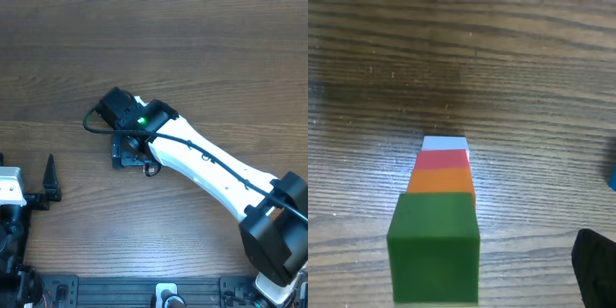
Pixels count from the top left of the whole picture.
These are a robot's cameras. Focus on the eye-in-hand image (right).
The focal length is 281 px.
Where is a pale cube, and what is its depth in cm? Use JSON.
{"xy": [446, 142], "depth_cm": 16.2}
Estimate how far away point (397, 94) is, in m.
0.166
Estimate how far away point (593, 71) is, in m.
0.160
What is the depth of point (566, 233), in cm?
19.7
